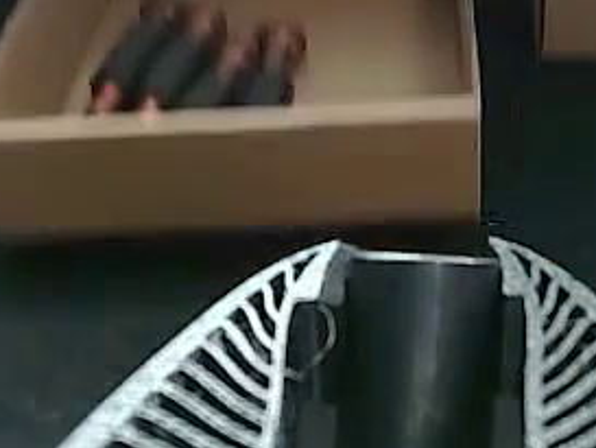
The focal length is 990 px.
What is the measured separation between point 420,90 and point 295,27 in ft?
0.217

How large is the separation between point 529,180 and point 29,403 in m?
0.166

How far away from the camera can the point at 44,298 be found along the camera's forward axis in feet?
1.027

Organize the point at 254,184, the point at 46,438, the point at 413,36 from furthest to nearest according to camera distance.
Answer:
the point at 413,36
the point at 254,184
the point at 46,438

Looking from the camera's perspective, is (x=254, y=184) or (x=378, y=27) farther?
(x=378, y=27)

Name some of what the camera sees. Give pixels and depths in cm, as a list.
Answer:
- black cylindrical sleeve (413, 427): 12.1 cm

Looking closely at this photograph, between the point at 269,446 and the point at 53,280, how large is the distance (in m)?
0.229

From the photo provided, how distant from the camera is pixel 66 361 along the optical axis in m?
0.295

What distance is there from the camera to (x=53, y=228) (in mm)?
328

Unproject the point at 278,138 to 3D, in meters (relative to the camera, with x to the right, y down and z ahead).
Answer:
(-0.006, -0.026, 0.301)

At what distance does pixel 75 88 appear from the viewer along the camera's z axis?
15.27 inches

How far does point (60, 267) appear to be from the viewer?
321mm

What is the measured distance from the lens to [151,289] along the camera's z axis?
0.311 meters

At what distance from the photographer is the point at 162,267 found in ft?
1.037

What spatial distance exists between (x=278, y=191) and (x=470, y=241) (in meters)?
0.063

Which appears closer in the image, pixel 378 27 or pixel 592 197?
pixel 592 197

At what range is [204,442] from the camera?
0.100m

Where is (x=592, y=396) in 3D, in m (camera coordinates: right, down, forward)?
(0.030, 0.018, 0.100)
